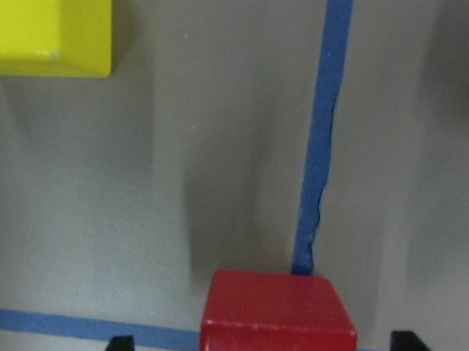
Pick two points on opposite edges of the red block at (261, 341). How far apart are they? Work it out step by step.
True span ≈ 4.9 cm
Endpoints: (200, 338), (356, 347)
Span in pixels = √((356 - 200)² + (347 - 338)²) = 156 px
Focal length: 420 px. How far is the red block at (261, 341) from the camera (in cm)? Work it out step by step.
Depth = focal length × true span / span in pixels = 420 × 4.9 / 156 = 13.2 cm
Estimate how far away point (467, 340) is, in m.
0.177
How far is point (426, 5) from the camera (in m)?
0.158
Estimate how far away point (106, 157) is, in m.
0.173
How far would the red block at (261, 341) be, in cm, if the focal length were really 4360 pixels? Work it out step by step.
Depth = focal length × true span / span in pixels = 4360 × 4.9 / 156 = 136.9 cm
